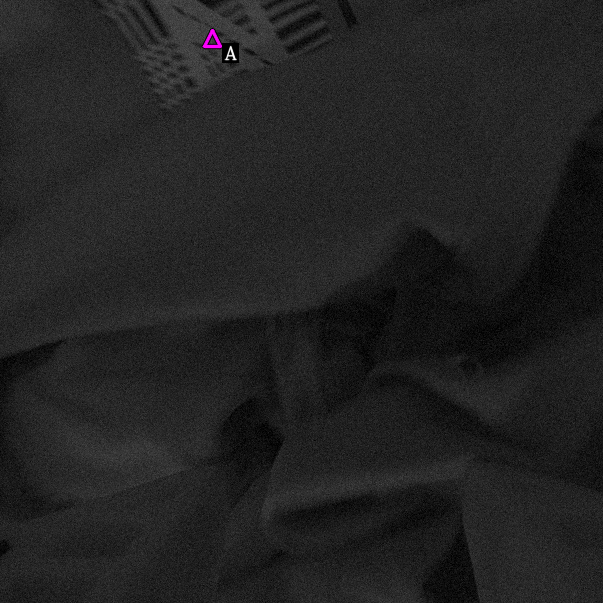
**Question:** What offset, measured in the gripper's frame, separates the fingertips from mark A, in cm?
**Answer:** To get to mark A: 4.0 centimetres to the left, 8.2 centimetres up and 10.3 centimetres forward.

